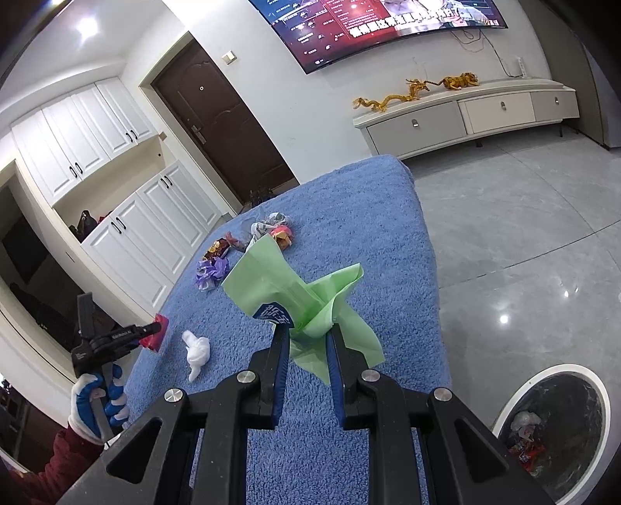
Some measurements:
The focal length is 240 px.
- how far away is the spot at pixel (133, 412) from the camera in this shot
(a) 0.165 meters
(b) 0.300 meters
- b
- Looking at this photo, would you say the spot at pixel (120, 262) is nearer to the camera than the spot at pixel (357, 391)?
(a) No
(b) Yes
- a
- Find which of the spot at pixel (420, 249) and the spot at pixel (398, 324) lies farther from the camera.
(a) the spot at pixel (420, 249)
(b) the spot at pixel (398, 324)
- a
